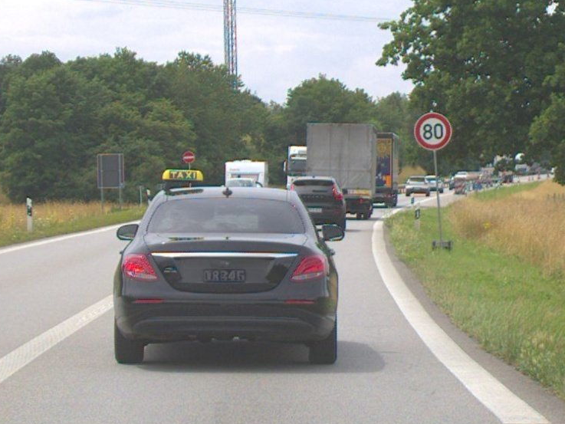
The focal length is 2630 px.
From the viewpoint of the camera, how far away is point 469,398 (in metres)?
18.0

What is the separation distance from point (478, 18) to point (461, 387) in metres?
57.3

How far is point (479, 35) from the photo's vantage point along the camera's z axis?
7536cm

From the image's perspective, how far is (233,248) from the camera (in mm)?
19971

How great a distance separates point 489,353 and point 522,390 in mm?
4448

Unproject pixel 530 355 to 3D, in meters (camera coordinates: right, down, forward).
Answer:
(2.09, 1.20, 22.16)

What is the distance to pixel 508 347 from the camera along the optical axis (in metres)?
23.6

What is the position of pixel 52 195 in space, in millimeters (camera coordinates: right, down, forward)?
(-6115, -427, 69819)

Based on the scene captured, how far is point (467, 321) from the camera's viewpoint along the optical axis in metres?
28.2

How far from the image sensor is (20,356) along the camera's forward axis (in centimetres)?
2209

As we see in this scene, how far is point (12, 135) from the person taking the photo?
2105 inches

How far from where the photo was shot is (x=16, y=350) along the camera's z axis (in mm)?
23318

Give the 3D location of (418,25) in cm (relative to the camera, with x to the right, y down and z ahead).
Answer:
(393, -535, 7581)

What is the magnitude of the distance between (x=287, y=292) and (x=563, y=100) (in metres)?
54.0

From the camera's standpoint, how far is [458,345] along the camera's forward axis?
24428 millimetres
